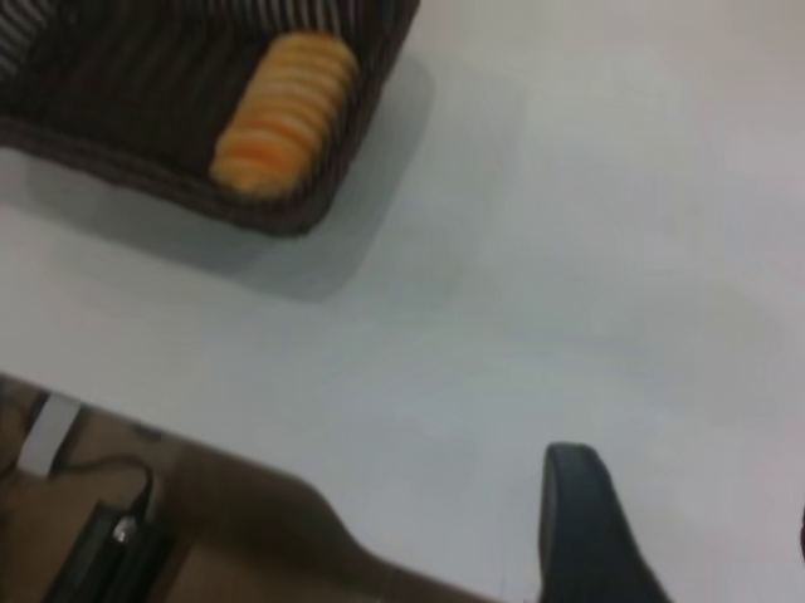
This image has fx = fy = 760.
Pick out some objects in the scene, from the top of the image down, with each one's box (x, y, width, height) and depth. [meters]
- dark brown wicker basket: [0, 0, 419, 236]; 0.544 m
- bread loaf: [211, 33, 147, 169]; 0.431 m
- black plastic device: [43, 504, 131, 99]; 1.236 m

